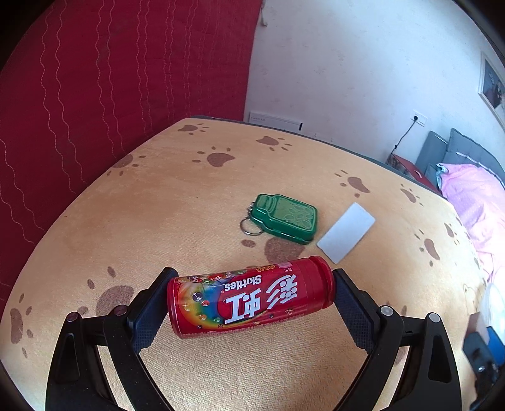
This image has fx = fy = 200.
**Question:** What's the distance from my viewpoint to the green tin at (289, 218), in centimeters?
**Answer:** Relative to the camera, the green tin at (289, 218) sits at a depth of 17.7 centimeters.

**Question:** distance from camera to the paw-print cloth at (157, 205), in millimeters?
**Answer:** The camera sees the paw-print cloth at (157, 205) at a depth of 193 millimeters.

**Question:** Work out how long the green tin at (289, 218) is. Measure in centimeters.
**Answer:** The span of the green tin at (289, 218) along its longest direction is 6.4 centimeters.

